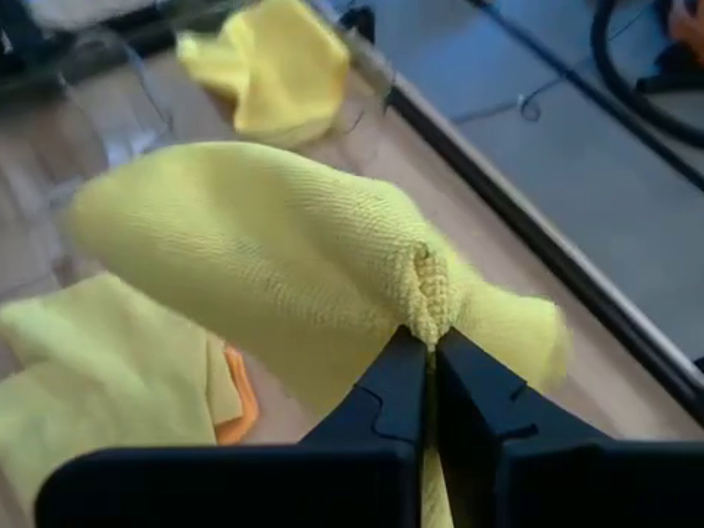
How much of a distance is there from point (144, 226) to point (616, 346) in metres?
0.446

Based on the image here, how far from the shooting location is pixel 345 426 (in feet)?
0.206

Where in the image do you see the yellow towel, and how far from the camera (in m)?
[421, 294], 0.103 m

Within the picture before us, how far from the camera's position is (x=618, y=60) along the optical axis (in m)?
1.917

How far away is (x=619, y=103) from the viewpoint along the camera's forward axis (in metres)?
1.807

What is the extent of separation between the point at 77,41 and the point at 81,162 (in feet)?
0.558

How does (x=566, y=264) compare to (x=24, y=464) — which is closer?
(x=24, y=464)

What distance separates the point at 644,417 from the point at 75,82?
71.9 centimetres

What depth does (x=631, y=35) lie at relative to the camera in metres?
1.998

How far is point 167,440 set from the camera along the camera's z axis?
1.177 feet

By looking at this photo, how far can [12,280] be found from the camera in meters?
0.471

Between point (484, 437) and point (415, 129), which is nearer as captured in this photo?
point (484, 437)

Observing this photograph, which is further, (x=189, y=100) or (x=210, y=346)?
(x=189, y=100)

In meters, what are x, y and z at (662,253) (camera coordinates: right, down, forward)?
(1.019, -0.036, 1.481)

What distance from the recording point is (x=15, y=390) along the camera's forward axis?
14.95 inches

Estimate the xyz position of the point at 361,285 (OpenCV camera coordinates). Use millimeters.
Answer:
(3, 5, 114)

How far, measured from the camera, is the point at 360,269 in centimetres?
11.2

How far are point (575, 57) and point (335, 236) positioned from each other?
2.225 meters
